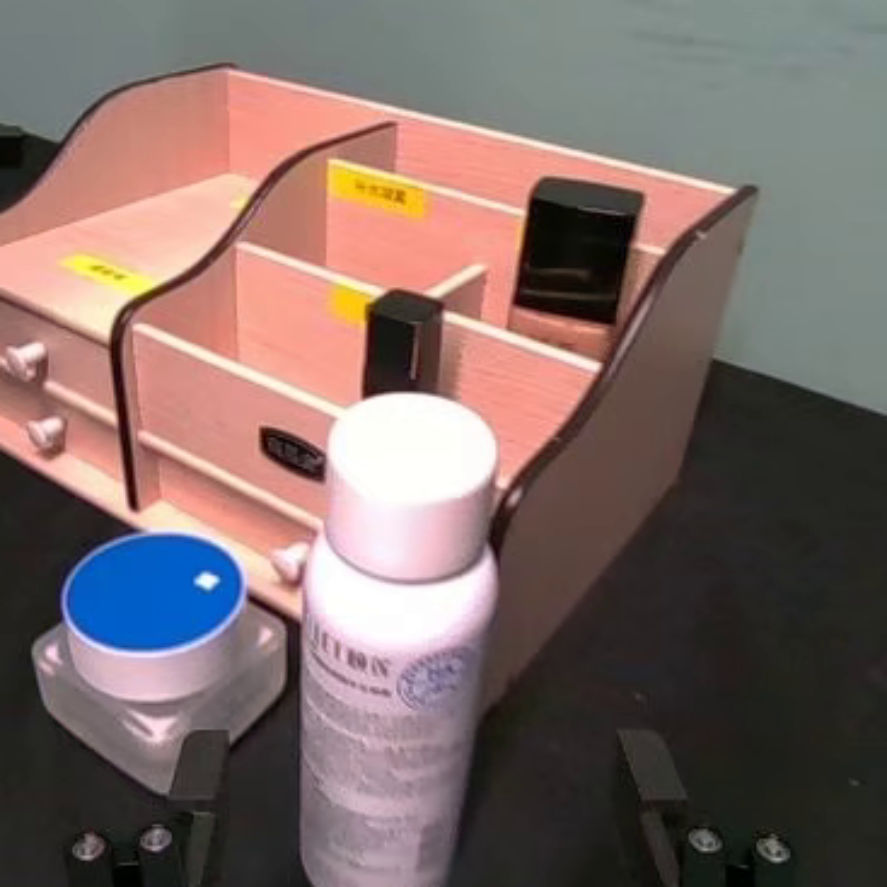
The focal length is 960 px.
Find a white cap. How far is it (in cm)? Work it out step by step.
Pixel: (409, 458)
Edges: (408, 581), (414, 392)
Apparent span = √((414 - 408)² + (581 - 392)²) = 189 px
True span ≈ 4.1 cm
Depth = focal length × true span / apparent span = 960 × 4.1 / 189 = 20.8 cm
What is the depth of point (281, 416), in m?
0.317
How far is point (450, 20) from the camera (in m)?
0.565
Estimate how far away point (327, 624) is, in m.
0.206
